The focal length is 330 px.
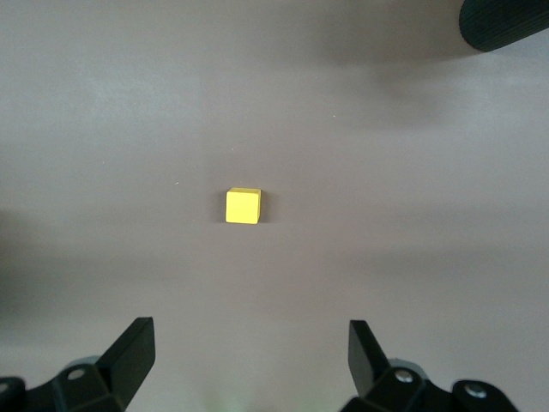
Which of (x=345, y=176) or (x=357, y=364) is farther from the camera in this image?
(x=345, y=176)

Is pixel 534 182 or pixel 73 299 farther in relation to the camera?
pixel 73 299

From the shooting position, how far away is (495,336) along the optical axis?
0.60 meters

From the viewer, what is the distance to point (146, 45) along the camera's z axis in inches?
20.52

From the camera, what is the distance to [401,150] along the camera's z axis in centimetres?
54.2

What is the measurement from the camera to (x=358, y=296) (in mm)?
597

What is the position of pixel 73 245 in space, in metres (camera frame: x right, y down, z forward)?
(-0.367, 0.070, 0.595)

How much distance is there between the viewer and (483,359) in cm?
61.2

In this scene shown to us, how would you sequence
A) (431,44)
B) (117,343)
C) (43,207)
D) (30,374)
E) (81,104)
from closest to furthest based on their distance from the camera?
(117,343), (431,44), (81,104), (43,207), (30,374)

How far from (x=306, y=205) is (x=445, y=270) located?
0.893 ft

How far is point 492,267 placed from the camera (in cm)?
57.7

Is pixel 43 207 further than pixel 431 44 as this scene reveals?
Yes

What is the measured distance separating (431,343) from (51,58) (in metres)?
0.82

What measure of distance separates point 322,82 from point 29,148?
505 mm

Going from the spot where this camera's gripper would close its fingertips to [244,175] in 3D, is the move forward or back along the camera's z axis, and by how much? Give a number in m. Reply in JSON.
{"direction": "forward", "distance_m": 0.396}

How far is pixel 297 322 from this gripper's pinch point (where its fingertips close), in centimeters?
47.5

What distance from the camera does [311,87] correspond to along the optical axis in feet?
1.73

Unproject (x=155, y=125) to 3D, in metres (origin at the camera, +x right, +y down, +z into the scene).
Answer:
(-0.200, -0.135, 0.546)

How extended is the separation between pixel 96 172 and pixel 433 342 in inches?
26.60

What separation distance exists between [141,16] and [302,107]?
287mm

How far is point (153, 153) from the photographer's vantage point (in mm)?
556

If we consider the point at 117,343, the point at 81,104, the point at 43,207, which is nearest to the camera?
the point at 117,343

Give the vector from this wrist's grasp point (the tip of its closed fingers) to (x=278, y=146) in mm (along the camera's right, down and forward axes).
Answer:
(14, -160, 384)

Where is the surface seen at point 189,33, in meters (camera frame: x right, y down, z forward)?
(-0.137, -0.271, 0.516)

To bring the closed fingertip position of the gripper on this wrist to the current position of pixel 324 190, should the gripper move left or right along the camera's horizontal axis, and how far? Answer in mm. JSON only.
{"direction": "right", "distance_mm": 91}

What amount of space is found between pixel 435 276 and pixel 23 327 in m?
0.78

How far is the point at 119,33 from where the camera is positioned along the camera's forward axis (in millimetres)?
519
